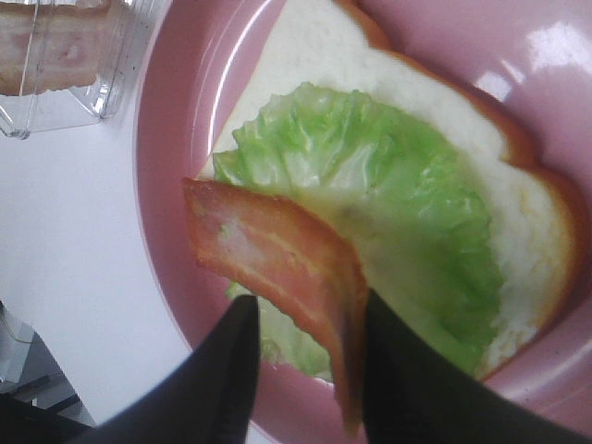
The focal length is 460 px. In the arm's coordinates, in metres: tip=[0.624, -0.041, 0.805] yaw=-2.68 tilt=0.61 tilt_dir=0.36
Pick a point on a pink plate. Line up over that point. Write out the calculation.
Pink plate: pixel (524, 51)
Spot straight below the gripper: (357, 273)
Offset right in the picture ≈ 0.033 m
Offset up in the picture ≈ 0.069 m
Picture right, in the arm's axes = (cos(yaw), sin(yaw)) = (cos(-2.68), sin(-2.68)) = (-0.895, -0.445)
Picture up, in the arm's axes = (-sin(yaw), cos(yaw)) = (0.445, -0.895)
Move = offset right · picture right + offset up · picture up = 0.033 · (-0.895, -0.445) + 0.069 · (0.445, -0.895) = (0.001, -0.076) m
Target = tip + move = (0.624, -0.041) + (0.001, -0.076) = (0.625, -0.117) m
Length of the move = √(0.001² + (-0.076)²) = 0.076 m
Lined up to begin with (within 0.02 m)? 0.076 ≥ 0.02, so no
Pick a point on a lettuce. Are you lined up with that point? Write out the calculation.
Lettuce: pixel (368, 166)
Spot straight below the gripper: (357, 273)
Offset right in the picture ≈ -0.001 m
Offset up in the picture ≈ 0.034 m
Picture right, in the arm's axes = (cos(yaw), sin(yaw)) = (cos(-2.68), sin(-2.68)) = (-0.895, -0.445)
Picture up, in the arm's axes = (-sin(yaw), cos(yaw)) = (0.445, -0.895)
Move = offset right · picture right + offset up · picture up = -0.001 · (-0.895, -0.445) + 0.034 · (0.445, -0.895) = (0.016, -0.030) m
Target = tip + move = (0.624, -0.041) + (0.016, -0.030) = (0.640, -0.071) m
Length of the move = √(0.016² + (-0.030)²) = 0.034 m
Lined up (within 0.02 m)? 0.034 ≥ 0.02, so no
